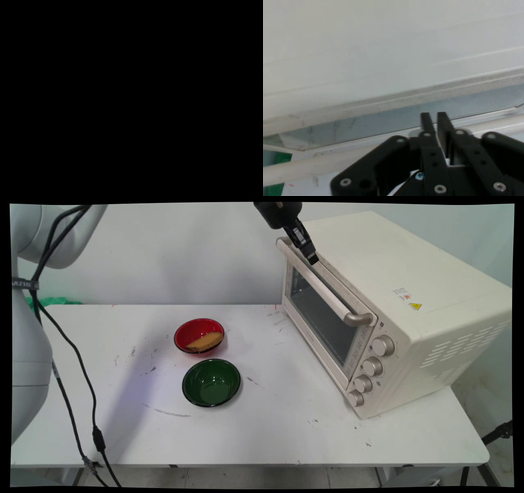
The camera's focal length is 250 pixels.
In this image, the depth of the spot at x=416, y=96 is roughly 244 millimeters.
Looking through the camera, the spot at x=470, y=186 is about 105 millimeters away.
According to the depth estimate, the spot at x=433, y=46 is 239 millimeters from the camera.
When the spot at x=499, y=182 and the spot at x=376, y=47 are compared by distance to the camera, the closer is the spot at x=499, y=182.
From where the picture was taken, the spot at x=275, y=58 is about 231 millimeters away.
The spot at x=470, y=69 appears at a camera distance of 240 millimeters.
